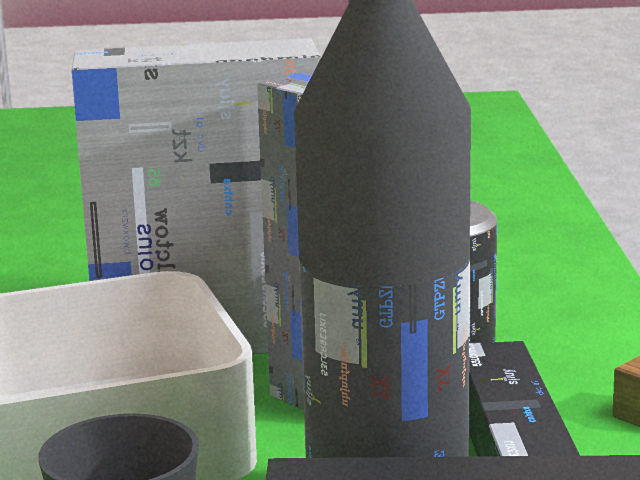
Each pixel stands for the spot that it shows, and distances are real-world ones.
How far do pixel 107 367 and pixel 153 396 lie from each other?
0.17m

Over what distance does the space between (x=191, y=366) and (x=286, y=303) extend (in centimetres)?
10.4

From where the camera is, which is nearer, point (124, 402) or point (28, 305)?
point (124, 402)

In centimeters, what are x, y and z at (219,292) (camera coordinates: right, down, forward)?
(-6.8, 3.6, 102.2)

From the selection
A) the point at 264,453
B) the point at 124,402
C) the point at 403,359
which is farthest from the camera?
the point at 264,453

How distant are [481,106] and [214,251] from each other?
2.297ft

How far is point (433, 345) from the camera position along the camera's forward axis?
29.60 inches

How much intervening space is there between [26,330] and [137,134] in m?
0.15

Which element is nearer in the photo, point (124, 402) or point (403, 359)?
point (403, 359)

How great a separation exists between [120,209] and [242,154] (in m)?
0.09

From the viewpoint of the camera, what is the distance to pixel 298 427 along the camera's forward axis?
0.94 meters

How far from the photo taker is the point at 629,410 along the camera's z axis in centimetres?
92.4

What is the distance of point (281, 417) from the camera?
94.9cm

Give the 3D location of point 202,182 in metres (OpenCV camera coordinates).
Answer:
(-0.078, -0.038, 0.995)

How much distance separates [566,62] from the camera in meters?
4.48

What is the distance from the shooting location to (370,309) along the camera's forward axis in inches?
29.12

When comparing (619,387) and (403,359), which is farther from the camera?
(619,387)

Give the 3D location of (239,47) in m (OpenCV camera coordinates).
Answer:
(-0.054, -0.129, 1.005)

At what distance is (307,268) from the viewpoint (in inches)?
29.84

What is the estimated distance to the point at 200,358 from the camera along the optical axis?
3.261 ft

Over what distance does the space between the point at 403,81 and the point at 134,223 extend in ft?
1.10

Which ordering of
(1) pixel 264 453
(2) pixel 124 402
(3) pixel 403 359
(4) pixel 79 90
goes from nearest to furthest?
(3) pixel 403 359 < (2) pixel 124 402 < (1) pixel 264 453 < (4) pixel 79 90

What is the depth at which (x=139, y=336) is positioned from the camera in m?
1.00
